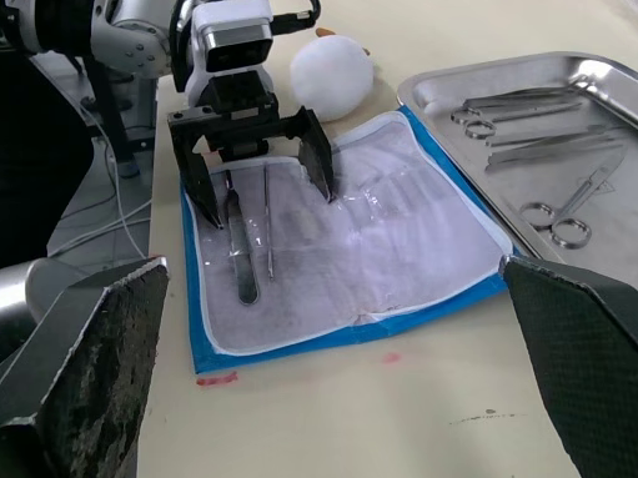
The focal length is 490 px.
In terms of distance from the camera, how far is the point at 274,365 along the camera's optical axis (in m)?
0.251

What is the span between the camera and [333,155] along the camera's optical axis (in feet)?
1.174

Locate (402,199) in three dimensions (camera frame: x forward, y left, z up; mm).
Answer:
(316, -53, 26)

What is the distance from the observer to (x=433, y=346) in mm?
260

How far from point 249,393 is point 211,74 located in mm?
206

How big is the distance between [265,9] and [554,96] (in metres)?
0.275

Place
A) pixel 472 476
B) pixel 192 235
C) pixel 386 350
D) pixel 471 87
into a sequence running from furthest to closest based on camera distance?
pixel 471 87 > pixel 192 235 > pixel 386 350 > pixel 472 476

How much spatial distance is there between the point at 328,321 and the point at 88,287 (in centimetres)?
20.1

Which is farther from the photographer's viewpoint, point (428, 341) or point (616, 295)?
point (428, 341)

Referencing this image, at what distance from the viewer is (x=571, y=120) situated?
408 millimetres

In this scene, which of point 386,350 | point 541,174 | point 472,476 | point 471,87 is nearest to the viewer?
point 472,476

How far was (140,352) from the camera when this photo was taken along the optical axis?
0.080 m

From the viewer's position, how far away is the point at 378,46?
49.7 centimetres

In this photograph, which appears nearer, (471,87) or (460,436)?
(460,436)

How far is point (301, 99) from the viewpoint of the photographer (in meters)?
0.404

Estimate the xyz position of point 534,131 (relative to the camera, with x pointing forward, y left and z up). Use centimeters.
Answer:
(39.5, -17.0, 8.5)

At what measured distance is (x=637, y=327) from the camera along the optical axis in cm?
6.7

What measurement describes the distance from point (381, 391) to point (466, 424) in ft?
0.137

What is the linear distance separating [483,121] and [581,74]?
0.113 metres

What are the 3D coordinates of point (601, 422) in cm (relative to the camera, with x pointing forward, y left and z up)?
(7.3, -4.1, -2.7)

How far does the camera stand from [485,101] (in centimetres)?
42.4

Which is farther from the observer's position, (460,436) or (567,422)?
(460,436)

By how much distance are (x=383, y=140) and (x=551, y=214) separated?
122 mm
